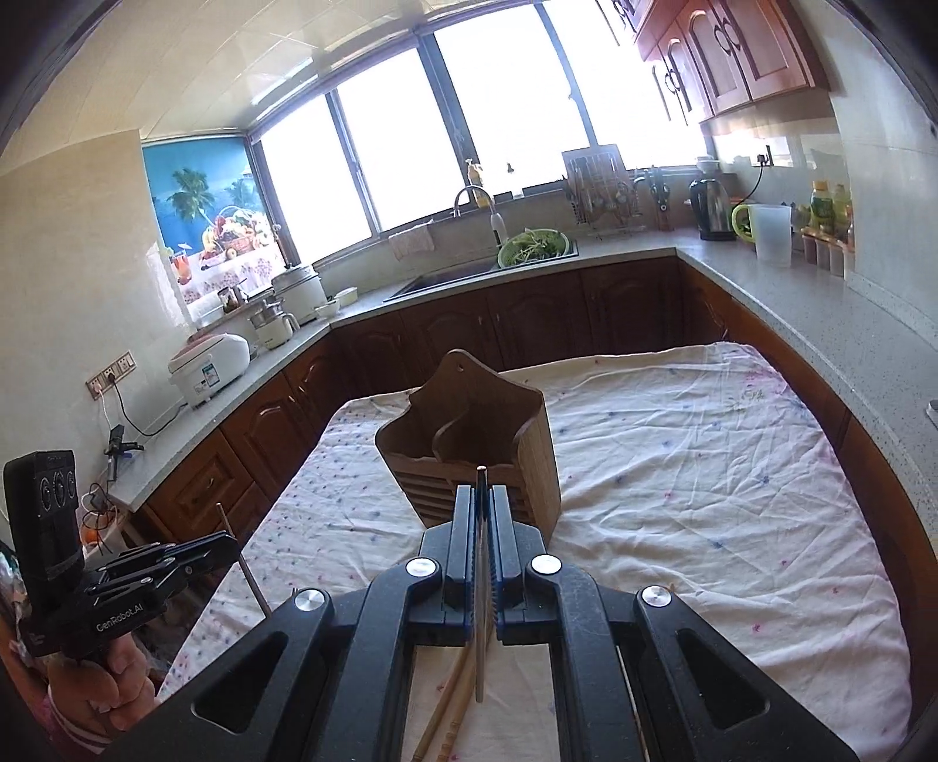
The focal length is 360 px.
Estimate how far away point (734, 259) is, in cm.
74.5
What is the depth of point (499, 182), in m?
1.607
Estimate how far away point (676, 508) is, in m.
0.310
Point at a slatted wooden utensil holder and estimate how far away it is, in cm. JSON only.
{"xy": [467, 419], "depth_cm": 32.7}
